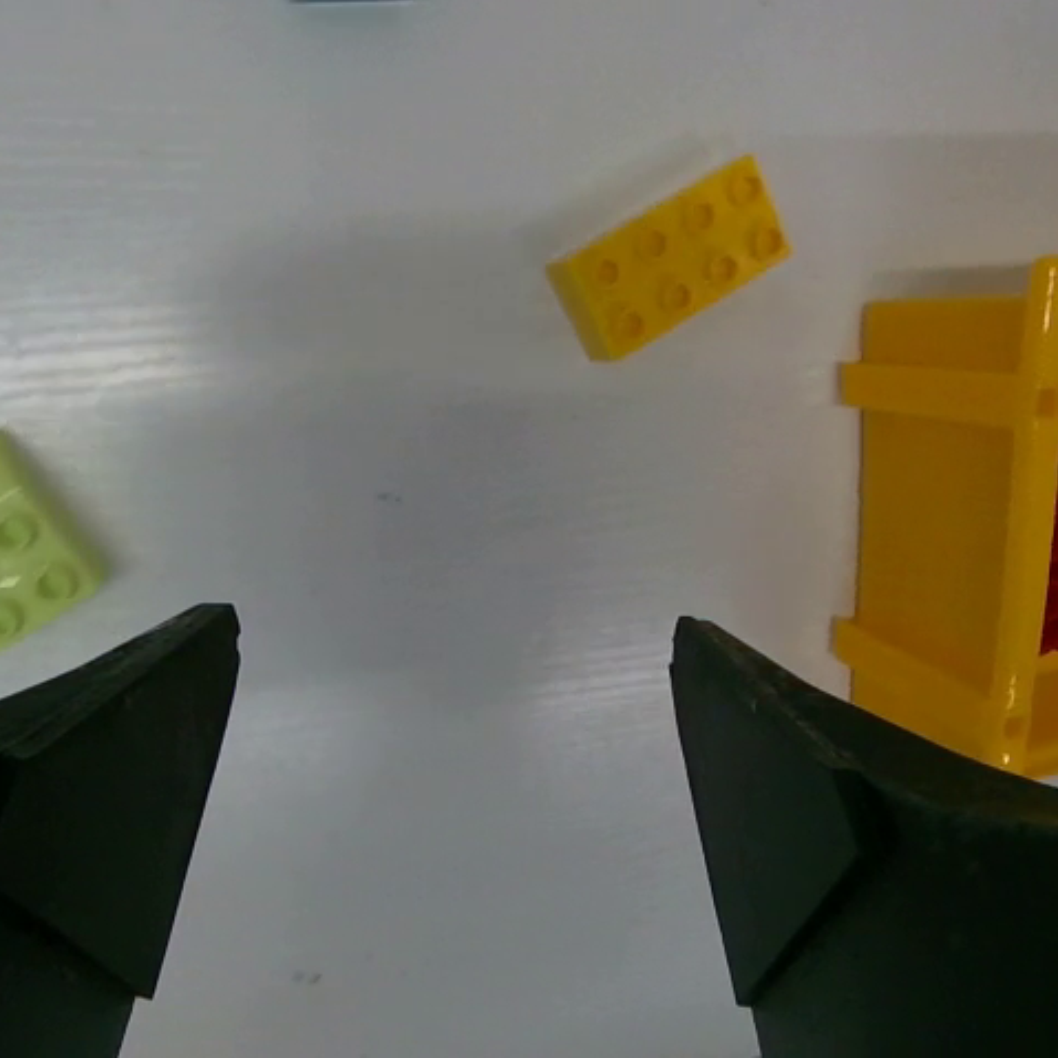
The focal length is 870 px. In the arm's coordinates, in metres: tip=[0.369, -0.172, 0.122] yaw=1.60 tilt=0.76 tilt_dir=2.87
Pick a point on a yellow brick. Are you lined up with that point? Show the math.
Yellow brick: at (648, 274)
Where the gripper would land if it went straight down: (362, 531)
Gap right in the image ≈ 0.077 m
Gap up in the image ≈ 0.073 m
Image right, in the arm's axes = (cos(yaw), sin(yaw)) = (cos(1.60), sin(1.60)) = (-0.029, 1.000)
Image up, in the arm's axes = (-sin(yaw), cos(yaw)) = (-1.000, -0.029)
Move = gap right * image right + gap up * image up = 0.077 * (-0.029, 1.000) + 0.073 * (-1.000, -0.029) = (-0.075, 0.075) m
Target = tip + move = (0.369, -0.172) + (-0.075, 0.075) = (0.294, -0.097) m
Length of the move = sqrt((-0.075)^2 + 0.075^2) = 0.106 m
Lined up (within 0.02 m)? 0.106 >= 0.02, so no
